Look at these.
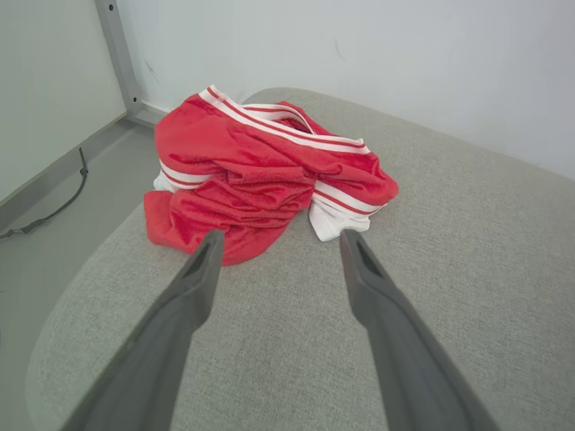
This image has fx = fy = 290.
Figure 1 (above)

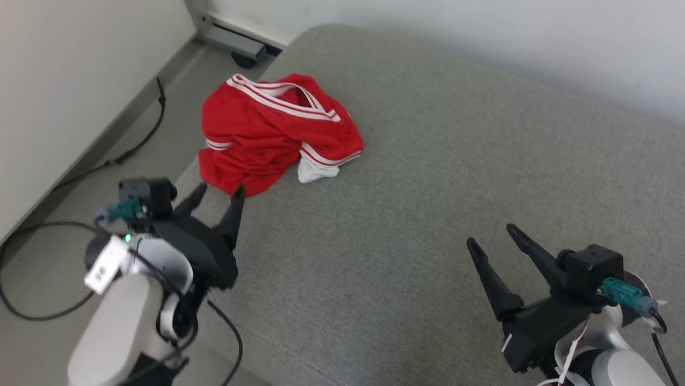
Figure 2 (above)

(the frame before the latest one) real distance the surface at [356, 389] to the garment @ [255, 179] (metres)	0.168
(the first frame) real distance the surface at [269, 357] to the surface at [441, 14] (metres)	0.546
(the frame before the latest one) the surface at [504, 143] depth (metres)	0.555
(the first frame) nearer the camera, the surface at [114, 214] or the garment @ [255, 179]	garment @ [255, 179]
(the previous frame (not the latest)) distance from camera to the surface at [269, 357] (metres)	0.214
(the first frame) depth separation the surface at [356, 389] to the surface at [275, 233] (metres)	0.056
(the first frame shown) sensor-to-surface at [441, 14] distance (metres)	0.451
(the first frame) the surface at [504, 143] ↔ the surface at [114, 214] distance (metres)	0.820
